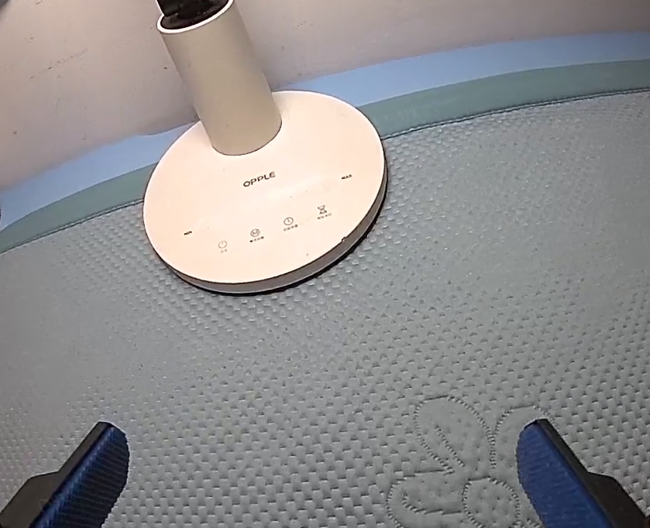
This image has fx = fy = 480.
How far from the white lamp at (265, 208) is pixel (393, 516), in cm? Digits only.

16.9

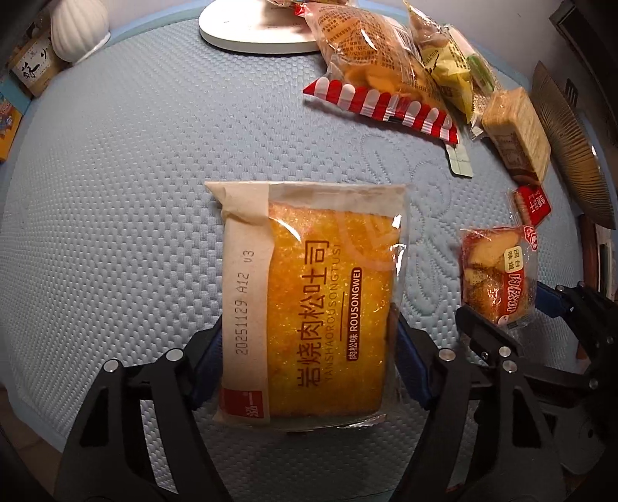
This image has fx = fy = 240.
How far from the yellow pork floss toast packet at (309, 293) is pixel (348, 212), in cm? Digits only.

3.5

